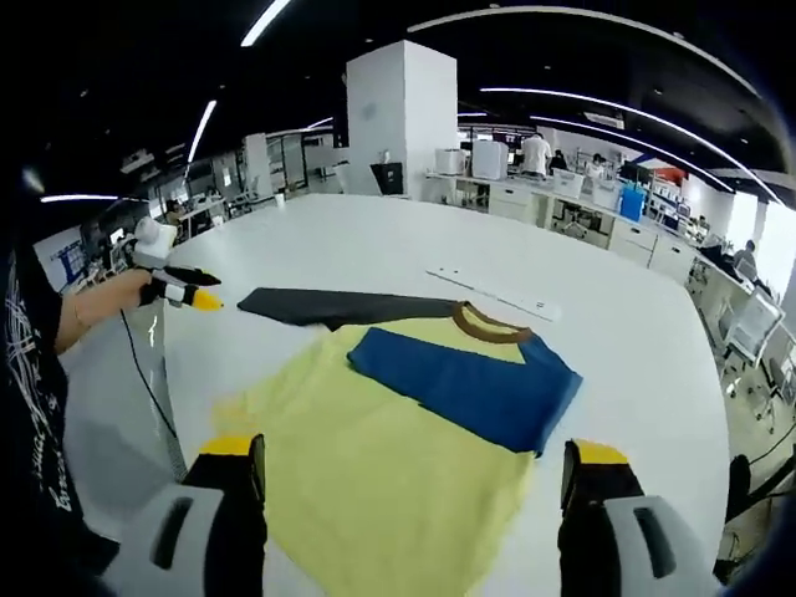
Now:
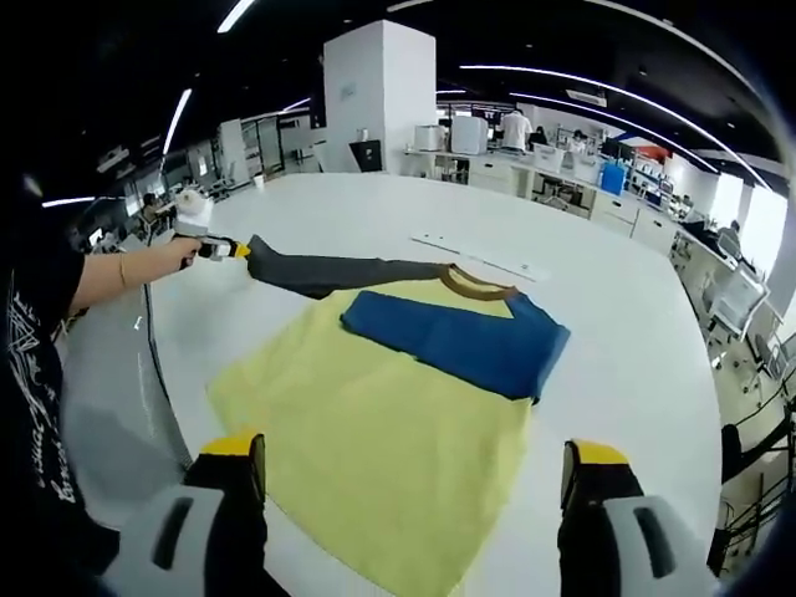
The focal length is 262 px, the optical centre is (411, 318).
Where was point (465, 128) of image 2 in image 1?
[486, 153]
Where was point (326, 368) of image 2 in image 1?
[329, 408]
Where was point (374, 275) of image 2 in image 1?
[385, 311]
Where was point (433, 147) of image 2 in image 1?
[454, 171]
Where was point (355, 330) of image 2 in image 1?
[360, 369]
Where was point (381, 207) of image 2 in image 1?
[398, 235]
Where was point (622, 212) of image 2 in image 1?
[640, 239]
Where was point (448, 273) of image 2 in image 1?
[461, 311]
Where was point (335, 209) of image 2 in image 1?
[352, 235]
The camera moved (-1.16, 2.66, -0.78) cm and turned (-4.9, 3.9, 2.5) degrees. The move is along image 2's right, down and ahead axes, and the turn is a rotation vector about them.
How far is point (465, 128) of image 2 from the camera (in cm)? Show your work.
Match in image 1: (486, 153)
Lens distortion: too large to triangulate
Depth by eye ~ 189.3 cm
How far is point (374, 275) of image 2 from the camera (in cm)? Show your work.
Match in image 1: (385, 311)
Lens distortion: small
With the camera's turn undone = (385, 311) rotated by (4.9, -3.9, -2.5) degrees = (366, 290)
Shift in y = 290 - 275 = 15 px
Pixels from centre = 290 - 318 = -28 px
Depth = (focal length * move down - pixels from centre * move ahead) / shift = (262 * 2.66 - (-28) * (-0.78)) / 15 = (696.92 - 21.84) / 15 = 675.08 / 15 = 45.0 cm
